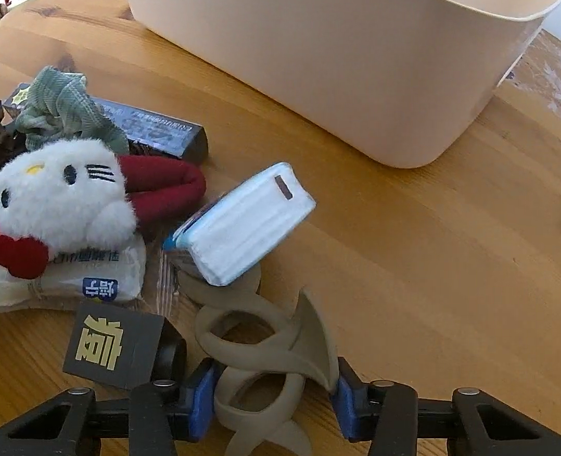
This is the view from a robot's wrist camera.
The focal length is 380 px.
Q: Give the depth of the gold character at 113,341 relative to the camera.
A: roughly 13.5 cm
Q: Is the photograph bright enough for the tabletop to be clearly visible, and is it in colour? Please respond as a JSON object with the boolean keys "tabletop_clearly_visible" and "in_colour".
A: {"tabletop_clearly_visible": true, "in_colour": true}
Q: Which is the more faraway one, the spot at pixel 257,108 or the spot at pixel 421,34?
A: the spot at pixel 257,108
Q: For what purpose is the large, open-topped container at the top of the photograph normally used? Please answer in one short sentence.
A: It is normally used for holding or storing items.
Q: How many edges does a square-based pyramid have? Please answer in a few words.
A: Eight edges.
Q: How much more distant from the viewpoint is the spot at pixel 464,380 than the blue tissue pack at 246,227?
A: roughly 3.5 cm
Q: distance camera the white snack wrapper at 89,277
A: roughly 15.4 cm
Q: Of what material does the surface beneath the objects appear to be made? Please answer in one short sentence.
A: The surface appears to be made of wood.
